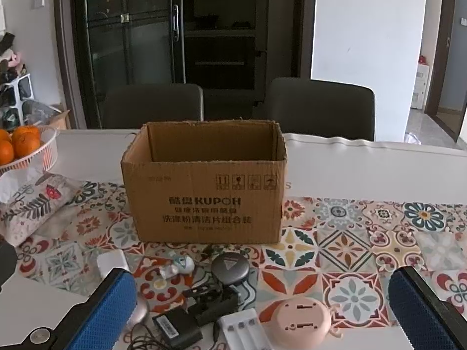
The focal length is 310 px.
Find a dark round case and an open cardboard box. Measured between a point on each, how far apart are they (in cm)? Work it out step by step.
Dark round case: at (230, 267), depth ≈ 40.9 cm
Open cardboard box: at (206, 182), depth ≈ 41.7 cm
Difference in the image plane ≈ 12.2 cm
Depth difference = 41.7 - 40.9 = 0.8 cm
Distance = √(difference in the image plane² + depth difference²) = √(12.2² + 0.8²) = 12.2 cm
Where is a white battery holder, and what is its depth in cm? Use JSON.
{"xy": [247, 338], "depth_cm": 33.7}
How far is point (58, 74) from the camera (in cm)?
161.0
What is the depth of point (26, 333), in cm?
29.8
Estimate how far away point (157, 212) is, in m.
0.44
